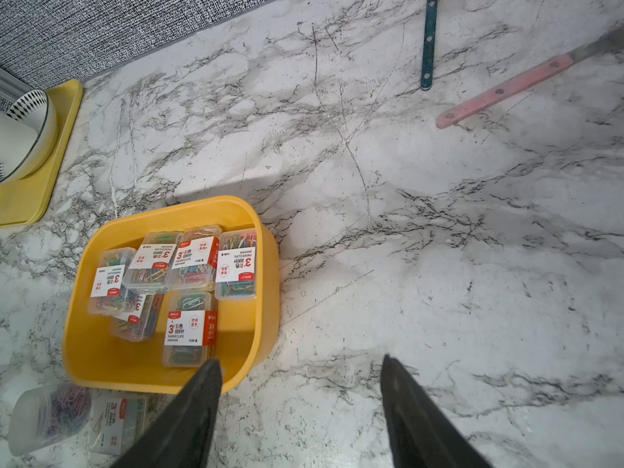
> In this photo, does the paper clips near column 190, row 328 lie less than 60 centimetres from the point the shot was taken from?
yes
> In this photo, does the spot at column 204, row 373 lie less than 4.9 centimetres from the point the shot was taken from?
no
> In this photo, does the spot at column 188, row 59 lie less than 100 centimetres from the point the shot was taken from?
yes
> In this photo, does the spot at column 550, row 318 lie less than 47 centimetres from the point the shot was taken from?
yes
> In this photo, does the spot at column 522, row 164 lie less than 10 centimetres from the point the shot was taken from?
no
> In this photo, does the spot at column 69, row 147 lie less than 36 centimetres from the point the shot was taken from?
no
